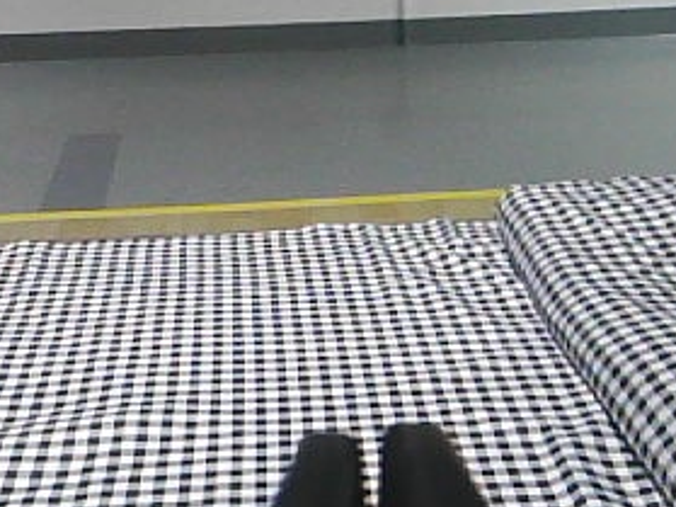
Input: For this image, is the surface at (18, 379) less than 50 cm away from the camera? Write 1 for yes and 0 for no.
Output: 0
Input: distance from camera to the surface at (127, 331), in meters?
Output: 1.247 m
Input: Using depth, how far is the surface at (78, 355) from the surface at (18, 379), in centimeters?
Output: 6.8 cm
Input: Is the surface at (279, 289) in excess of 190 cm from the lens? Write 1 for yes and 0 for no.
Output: 0
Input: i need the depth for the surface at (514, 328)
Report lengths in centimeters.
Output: 122.0 cm
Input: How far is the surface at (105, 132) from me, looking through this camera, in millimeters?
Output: 3679 mm
